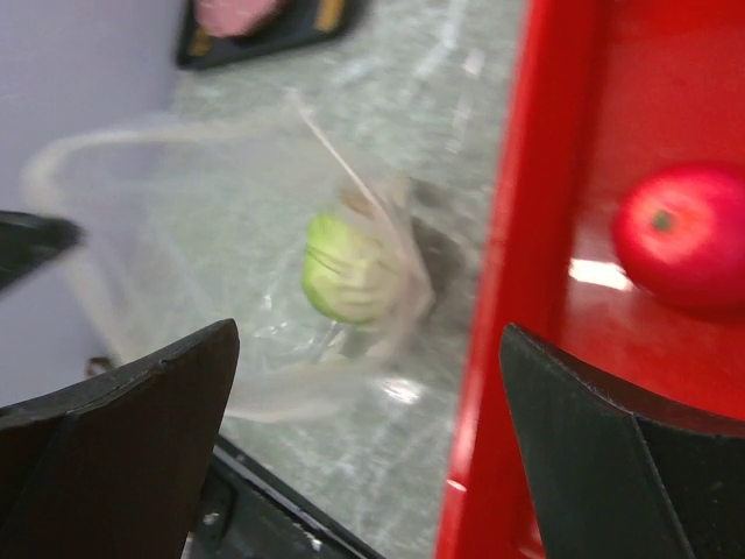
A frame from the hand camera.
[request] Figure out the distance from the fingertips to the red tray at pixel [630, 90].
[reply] about 27.7 cm
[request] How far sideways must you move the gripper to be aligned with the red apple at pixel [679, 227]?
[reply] right by 14.9 cm
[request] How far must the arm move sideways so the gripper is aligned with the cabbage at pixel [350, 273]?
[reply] left by 1.8 cm
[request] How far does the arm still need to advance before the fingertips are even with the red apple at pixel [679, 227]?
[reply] about 7.9 cm
